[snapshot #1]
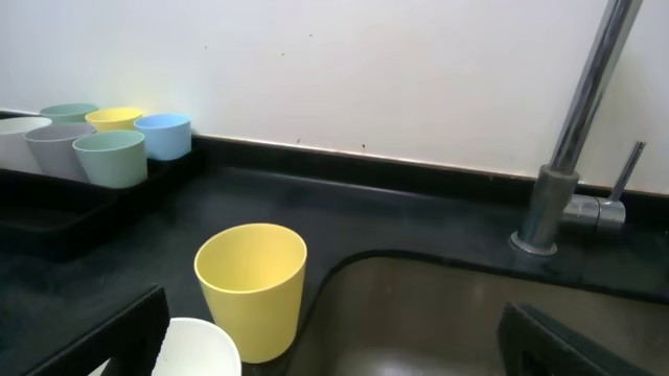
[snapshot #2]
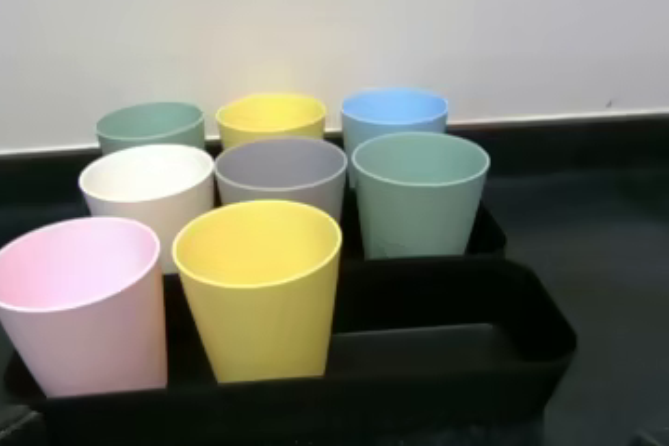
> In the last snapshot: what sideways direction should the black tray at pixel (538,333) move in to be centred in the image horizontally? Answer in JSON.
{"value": "left"}
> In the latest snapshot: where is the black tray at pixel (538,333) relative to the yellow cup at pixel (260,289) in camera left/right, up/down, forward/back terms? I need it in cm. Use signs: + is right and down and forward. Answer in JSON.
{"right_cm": 13.5, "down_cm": 2.4, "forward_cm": 6.6}
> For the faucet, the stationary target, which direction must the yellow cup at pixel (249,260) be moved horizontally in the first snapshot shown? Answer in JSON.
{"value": "right"}
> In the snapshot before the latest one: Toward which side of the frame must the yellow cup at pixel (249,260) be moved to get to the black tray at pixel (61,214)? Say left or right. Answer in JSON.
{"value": "left"}
